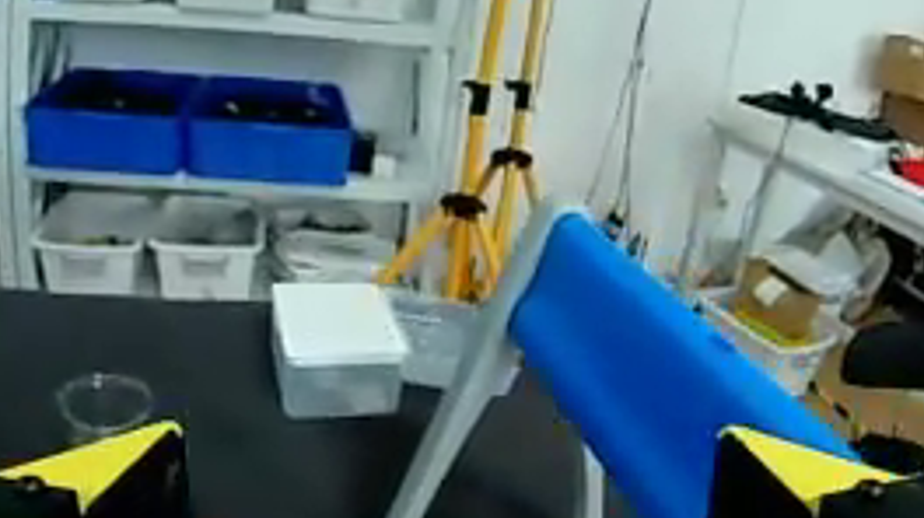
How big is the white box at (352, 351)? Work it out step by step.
Actual size ≈ 11.0 cm
Opposite edges: (274, 351), (407, 351)
Apparent size = 407 − 274 = 133 px
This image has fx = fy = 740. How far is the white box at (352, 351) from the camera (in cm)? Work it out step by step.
Distance = focal length × actual size ÷ apparent size = 740 × 11.0 ÷ 133 = 61.2 cm
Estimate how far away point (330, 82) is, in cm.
235.7
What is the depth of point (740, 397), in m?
0.22
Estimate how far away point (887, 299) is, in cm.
290.5
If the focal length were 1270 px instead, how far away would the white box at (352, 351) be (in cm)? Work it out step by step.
Distance = focal length × actual size ÷ apparent size = 1270 × 11.0 ÷ 133 = 105.0 cm
